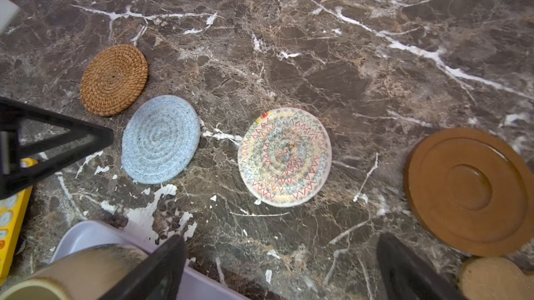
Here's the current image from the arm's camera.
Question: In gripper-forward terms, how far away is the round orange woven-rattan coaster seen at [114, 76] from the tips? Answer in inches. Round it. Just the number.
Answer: 9

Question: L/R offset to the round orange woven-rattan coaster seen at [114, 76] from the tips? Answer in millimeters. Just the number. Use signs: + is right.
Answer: -236

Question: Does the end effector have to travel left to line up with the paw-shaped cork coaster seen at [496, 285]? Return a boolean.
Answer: False

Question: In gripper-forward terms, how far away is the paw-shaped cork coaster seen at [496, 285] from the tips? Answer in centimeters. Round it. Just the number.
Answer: 3

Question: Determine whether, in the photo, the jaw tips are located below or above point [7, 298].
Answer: Above

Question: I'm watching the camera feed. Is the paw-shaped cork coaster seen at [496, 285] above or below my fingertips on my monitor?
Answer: Below

